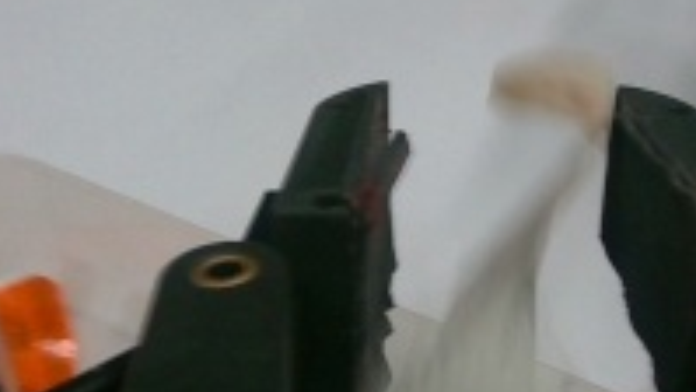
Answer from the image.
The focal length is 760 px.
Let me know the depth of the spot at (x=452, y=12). approx. 0.421 m
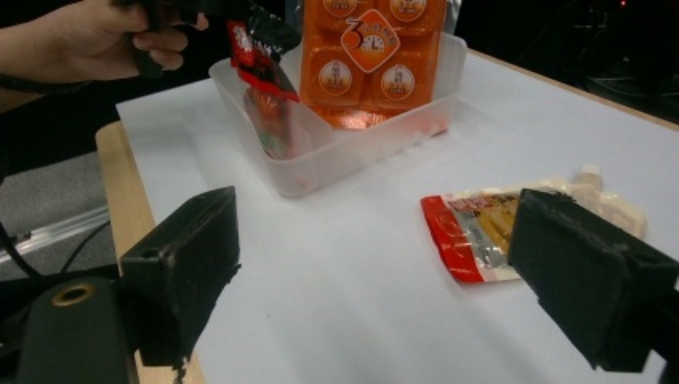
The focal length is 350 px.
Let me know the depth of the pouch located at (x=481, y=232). approx. 0.261 m
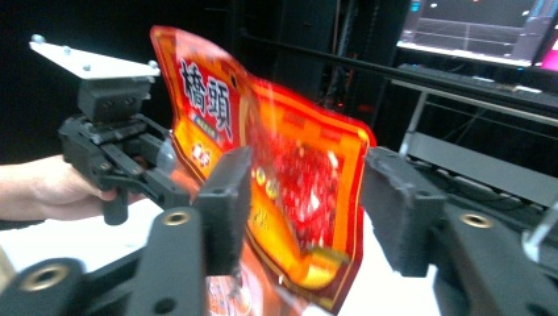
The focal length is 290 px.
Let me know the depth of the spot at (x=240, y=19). approx. 1.484 m
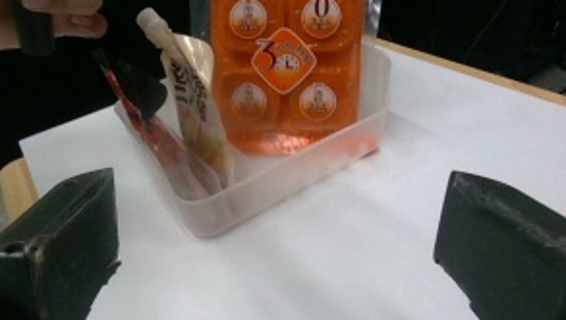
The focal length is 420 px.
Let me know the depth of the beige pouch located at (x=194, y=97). approx. 0.312 m
